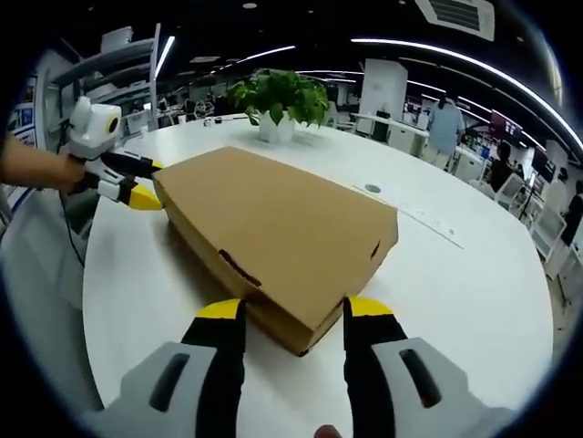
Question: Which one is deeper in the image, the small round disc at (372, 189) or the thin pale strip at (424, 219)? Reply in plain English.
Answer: That's the small round disc.

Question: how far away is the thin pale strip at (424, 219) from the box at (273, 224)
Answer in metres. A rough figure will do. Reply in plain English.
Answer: Close to 0.34m.

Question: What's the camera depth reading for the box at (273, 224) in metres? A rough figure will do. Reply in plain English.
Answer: Somewhere near 0.15m.

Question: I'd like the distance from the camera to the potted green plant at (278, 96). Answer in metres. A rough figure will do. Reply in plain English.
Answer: Estimated at 0.54m.

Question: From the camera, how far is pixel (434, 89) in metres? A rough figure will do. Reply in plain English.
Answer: 3.74m.

